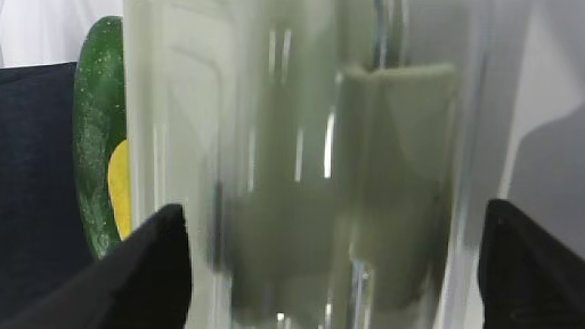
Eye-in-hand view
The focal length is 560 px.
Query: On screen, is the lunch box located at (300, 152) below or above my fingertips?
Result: above
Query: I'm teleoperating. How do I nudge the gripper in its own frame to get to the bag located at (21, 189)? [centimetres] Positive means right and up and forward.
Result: [-20.0, -12.1, 22.5]
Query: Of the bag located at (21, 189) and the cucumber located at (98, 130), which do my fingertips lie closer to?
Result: cucumber
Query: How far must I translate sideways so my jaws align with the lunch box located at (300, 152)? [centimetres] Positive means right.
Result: -0.5
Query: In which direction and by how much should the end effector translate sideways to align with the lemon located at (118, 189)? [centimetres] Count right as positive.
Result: -9.3
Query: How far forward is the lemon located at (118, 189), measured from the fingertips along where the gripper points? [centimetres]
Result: 11.9
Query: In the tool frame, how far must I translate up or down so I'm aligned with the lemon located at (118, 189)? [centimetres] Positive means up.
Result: -5.8
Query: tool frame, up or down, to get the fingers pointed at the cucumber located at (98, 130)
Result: down
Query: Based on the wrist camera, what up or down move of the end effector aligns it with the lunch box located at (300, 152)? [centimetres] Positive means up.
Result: 3.1
